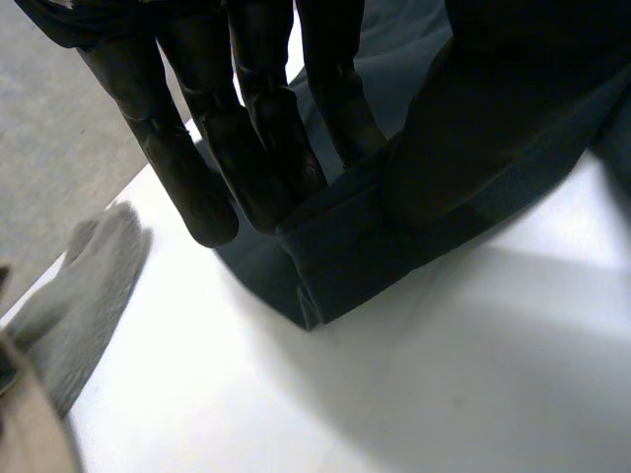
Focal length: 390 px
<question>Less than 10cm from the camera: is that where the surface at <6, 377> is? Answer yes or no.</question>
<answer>no</answer>
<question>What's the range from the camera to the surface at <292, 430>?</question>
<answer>12.5cm</answer>
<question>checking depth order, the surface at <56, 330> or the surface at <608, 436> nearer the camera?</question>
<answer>the surface at <608, 436></answer>
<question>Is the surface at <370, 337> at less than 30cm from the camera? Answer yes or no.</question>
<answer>yes</answer>
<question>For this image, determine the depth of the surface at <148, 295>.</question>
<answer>25.5cm</answer>
